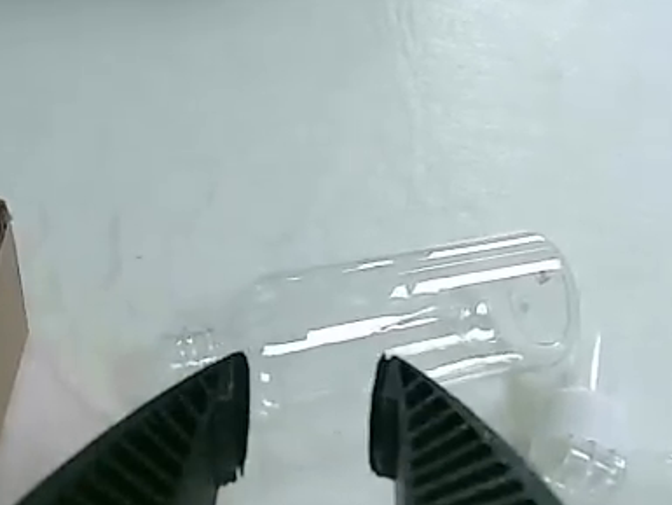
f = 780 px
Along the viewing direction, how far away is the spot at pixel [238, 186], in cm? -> 27.5
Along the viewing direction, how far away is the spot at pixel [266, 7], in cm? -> 34.8
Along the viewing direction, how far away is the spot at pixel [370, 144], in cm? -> 30.0
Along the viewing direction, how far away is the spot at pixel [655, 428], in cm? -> 23.6
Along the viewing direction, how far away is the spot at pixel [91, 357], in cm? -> 22.1
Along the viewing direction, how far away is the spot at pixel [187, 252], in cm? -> 25.1
